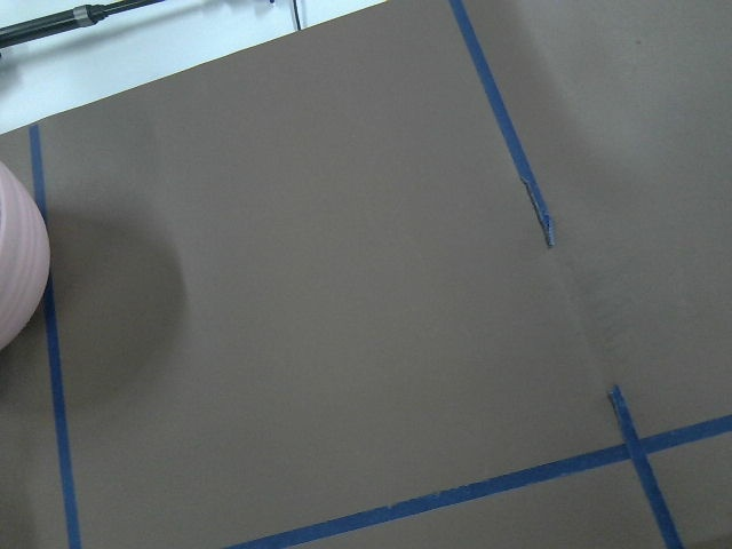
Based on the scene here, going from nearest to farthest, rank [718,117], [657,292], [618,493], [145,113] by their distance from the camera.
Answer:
[618,493] → [657,292] → [718,117] → [145,113]

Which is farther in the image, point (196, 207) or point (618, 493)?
point (196, 207)

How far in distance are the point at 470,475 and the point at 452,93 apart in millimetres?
294

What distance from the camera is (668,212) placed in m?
0.382

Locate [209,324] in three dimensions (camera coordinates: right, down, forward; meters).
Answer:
(-0.123, 0.037, 0.418)

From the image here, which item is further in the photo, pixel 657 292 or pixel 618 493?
pixel 657 292

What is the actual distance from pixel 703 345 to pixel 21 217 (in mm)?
484

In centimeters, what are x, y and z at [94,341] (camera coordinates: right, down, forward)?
(-22.0, 5.2, 43.0)

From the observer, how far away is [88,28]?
2.042ft

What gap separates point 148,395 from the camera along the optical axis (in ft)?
1.350

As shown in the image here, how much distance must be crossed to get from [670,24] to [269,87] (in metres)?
0.331

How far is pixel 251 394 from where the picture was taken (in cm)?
39.9

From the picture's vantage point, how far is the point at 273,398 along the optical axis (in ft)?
1.296

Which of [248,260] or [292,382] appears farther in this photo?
[248,260]

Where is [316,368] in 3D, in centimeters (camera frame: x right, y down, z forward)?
(-3.7, 6.8, 39.5)

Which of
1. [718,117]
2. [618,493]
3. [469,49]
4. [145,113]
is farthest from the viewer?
[145,113]

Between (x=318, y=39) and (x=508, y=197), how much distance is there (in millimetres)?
221

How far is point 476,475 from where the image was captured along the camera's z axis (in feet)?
1.179

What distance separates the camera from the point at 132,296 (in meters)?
0.435

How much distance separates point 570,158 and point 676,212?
0.275 feet

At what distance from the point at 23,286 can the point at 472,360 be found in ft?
1.073

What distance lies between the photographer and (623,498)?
341 millimetres

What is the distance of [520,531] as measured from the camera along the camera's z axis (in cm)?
34.6
